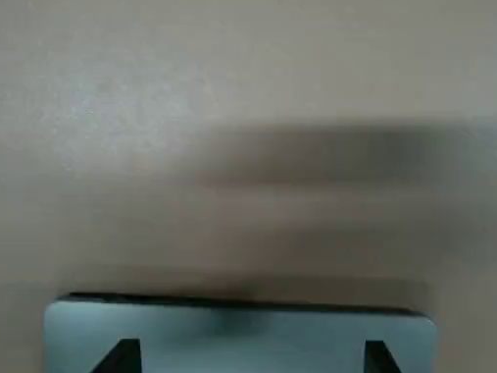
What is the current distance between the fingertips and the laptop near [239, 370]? 5.6 cm.
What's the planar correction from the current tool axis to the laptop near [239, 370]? Left by 1.2 cm; down by 3.4 cm.
